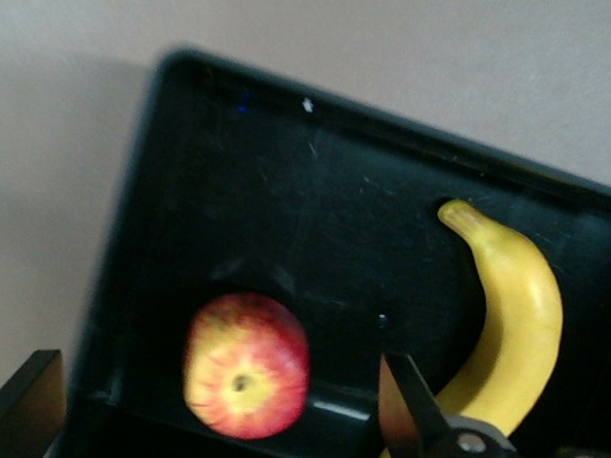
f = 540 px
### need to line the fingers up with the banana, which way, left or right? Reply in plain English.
Right, I think.

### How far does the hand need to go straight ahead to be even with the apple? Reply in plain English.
About 10.3 centimeters, forward only.

